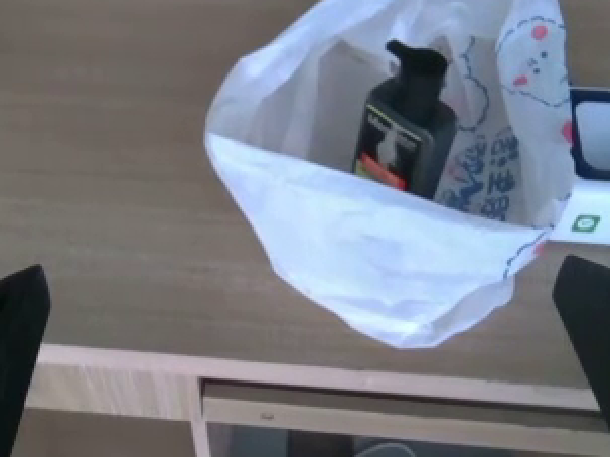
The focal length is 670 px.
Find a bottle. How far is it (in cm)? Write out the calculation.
Pixel: (409, 119)
Edge pixels: (365, 103), (453, 132)
Size in pixels = √((453 - 365)² + (132 - 103)²) = 93 px
Actual size ≈ 6.4 cm
Distance = focal length · actual size / size in pixels = 670 · 6.4 / 93 = 46.1 cm
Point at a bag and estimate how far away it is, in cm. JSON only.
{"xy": [405, 260], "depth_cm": 42.4}
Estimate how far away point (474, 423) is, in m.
0.55
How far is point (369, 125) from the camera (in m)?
0.48
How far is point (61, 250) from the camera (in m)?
0.51
